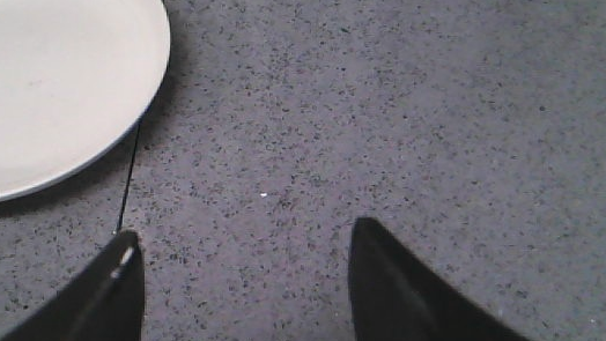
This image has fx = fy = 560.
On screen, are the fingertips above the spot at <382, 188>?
no
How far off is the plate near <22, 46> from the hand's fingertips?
282 millimetres
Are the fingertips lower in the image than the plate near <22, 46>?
yes
